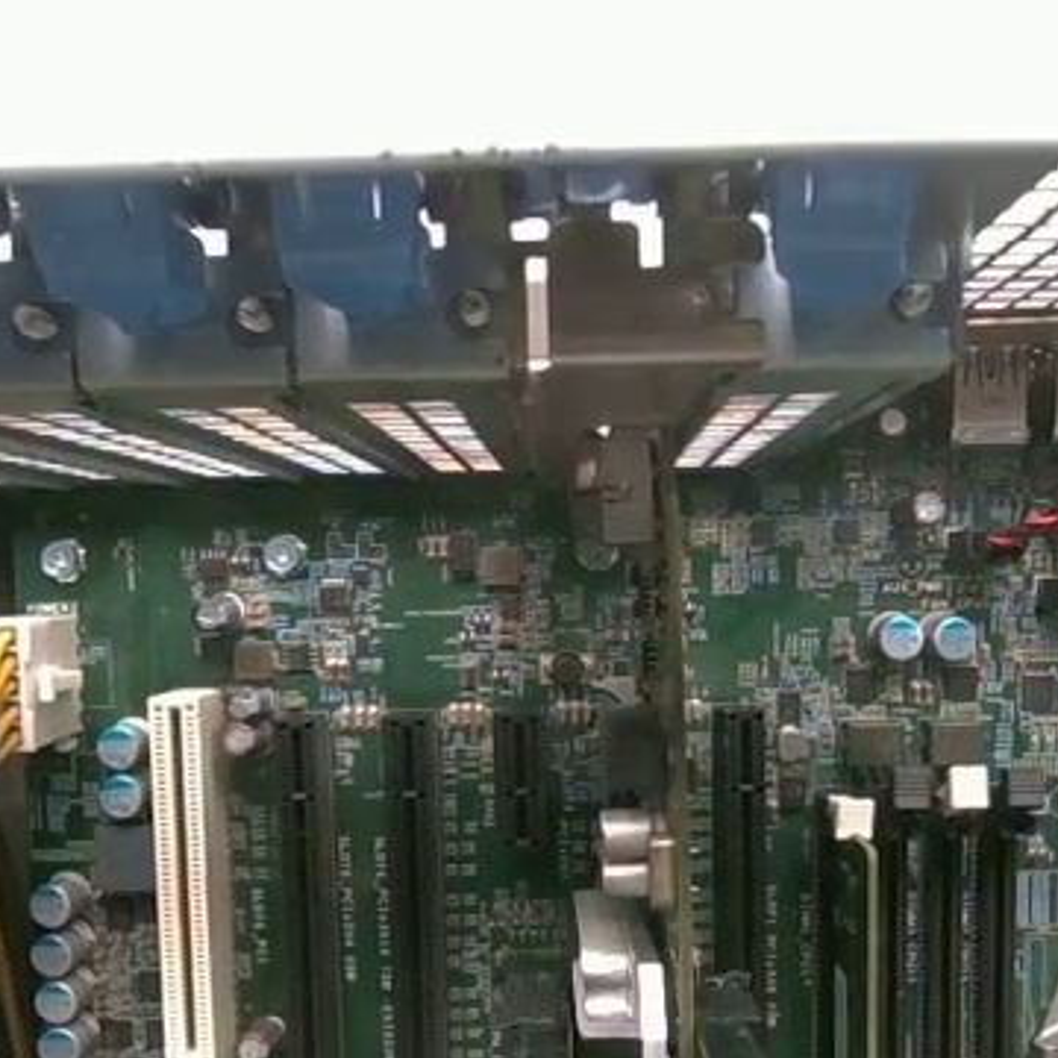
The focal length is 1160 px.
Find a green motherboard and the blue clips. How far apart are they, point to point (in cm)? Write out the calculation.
Green motherboard: pixel (412, 642), depth: about 21.8 cm
Blue clips: pixel (354, 245), depth: about 9.5 cm
Offset across the image: about 3.4 cm
Depth offset = 21.8 - 9.5 = 12.3 cm
Straight-line distance = sqrt(offset across the image^2 + depth offset^2) = sqrt(3.4^2 + 12.3^2) = 12.8 cm
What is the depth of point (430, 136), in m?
0.066
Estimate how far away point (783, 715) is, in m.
0.219
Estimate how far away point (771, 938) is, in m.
0.221
